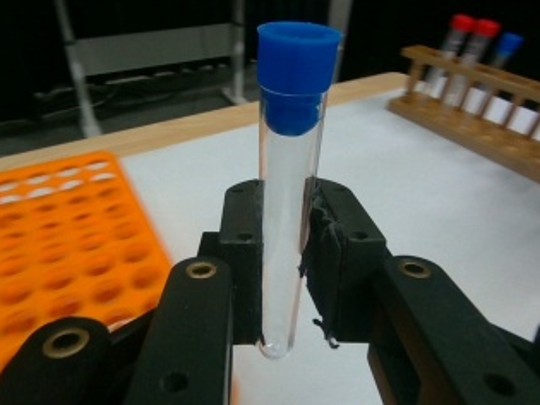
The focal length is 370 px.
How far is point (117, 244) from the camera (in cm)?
23.6
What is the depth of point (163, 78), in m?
2.20
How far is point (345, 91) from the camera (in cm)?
61.9
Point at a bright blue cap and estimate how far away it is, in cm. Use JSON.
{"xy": [297, 43], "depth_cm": 5.7}
